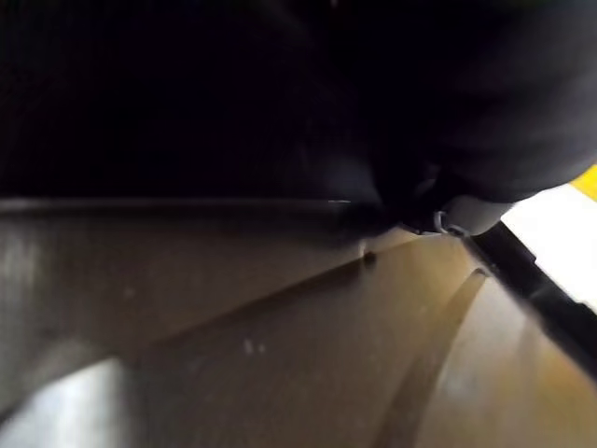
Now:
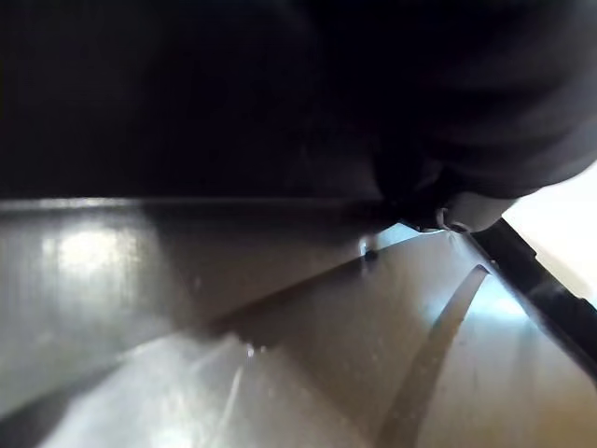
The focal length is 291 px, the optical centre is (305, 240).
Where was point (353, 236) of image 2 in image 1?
on the gripper
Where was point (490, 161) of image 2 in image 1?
on the gripper
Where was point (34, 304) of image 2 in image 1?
out of view
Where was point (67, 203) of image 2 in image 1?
out of view
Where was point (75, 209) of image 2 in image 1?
out of view
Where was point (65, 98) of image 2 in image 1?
out of view
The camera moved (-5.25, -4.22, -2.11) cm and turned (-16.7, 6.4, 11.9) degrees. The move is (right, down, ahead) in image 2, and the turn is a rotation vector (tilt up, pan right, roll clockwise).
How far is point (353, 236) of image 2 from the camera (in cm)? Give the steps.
Same point in image 1: it moves with the camera, so can't triangulate
Depth ≈ 10.1 cm
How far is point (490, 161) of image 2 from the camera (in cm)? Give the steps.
Same point in image 1: it moves with the camera, so can't triangulate
Depth ≈ 7.8 cm
